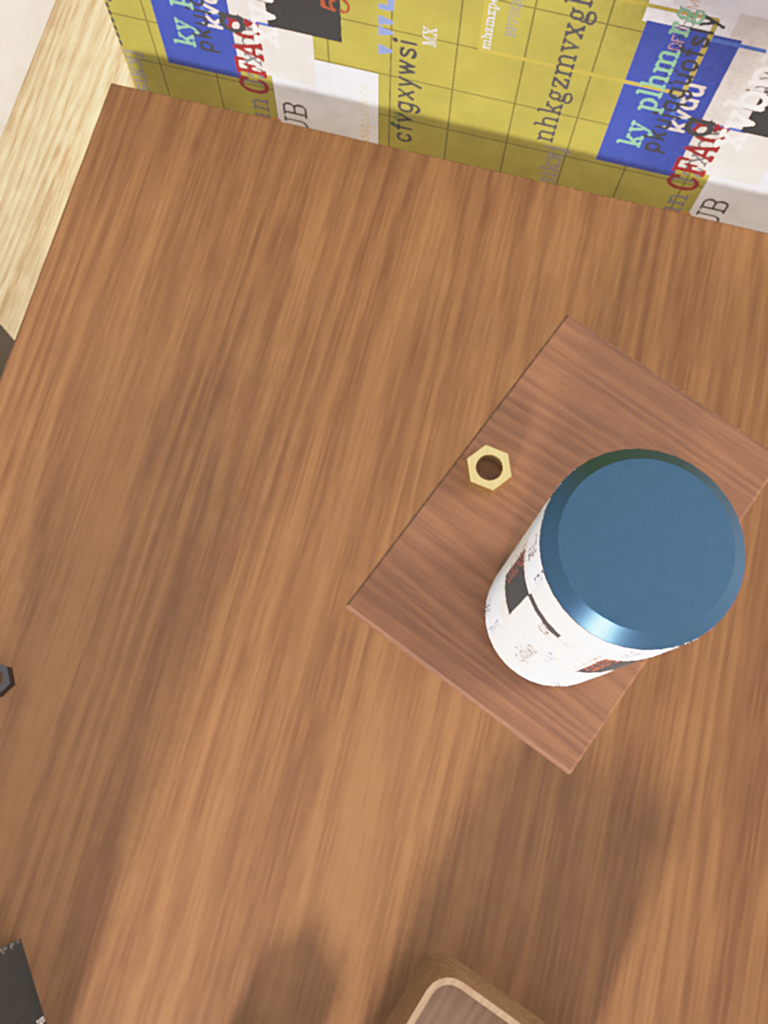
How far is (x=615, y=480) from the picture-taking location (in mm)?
251

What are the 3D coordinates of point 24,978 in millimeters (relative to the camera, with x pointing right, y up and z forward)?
(-209, -271, 567)

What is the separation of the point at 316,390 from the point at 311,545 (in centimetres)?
10.9

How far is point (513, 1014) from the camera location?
0.526 meters

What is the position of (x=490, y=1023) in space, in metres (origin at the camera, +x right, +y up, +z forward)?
(0.062, -0.300, 0.573)

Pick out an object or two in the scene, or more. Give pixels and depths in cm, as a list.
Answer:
- can (617, 569): 24.5 cm

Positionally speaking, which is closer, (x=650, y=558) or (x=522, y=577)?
(x=650, y=558)

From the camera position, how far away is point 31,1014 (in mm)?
558

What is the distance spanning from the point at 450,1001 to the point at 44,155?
141.7 cm

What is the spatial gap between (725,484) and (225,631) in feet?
1.146

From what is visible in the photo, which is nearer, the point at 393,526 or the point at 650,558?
the point at 650,558

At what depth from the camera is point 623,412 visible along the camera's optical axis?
0.398 metres

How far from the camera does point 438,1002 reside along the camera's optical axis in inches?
22.64

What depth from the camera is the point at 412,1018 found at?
51.3cm

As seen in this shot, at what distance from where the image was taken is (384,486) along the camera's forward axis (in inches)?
25.77

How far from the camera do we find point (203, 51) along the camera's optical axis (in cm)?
73.6

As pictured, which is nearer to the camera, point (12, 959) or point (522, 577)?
point (522, 577)

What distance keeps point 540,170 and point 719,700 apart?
1.401ft
